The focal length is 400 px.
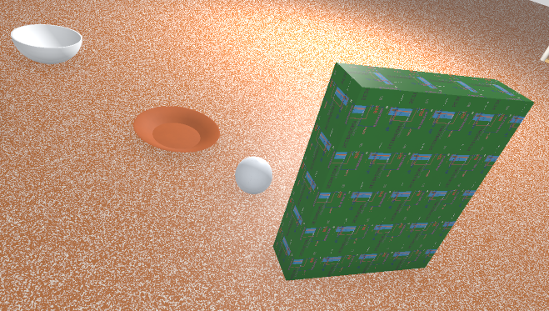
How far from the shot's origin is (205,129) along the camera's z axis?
27.76 inches

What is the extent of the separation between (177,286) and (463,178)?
0.349 meters

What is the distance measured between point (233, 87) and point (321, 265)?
1.722 ft

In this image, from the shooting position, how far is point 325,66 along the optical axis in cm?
116.3

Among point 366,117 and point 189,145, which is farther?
point 189,145

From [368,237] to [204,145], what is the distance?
0.308 metres

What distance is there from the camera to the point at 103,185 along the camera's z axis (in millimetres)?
543

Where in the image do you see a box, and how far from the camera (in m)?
[391,168], 0.423 m

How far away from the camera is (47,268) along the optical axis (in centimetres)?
42.0

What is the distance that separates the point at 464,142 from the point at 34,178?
53.5 centimetres

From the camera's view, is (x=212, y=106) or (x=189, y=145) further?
(x=212, y=106)

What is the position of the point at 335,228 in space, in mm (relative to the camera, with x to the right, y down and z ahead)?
(68, 83, 456)

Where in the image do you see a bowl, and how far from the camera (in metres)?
(47, 40), 0.829 metres

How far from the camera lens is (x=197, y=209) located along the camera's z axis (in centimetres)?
55.1

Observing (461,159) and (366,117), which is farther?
(461,159)

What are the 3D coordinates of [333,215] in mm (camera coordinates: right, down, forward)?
(64, 65, 441)

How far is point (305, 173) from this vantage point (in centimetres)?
44.5

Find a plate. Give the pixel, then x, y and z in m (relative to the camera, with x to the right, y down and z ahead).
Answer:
(177, 129), at (-0.173, -0.046, 0.695)

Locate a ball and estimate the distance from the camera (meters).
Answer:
(253, 175), 0.571 meters

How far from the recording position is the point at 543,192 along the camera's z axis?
0.839 metres

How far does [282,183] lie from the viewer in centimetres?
65.0
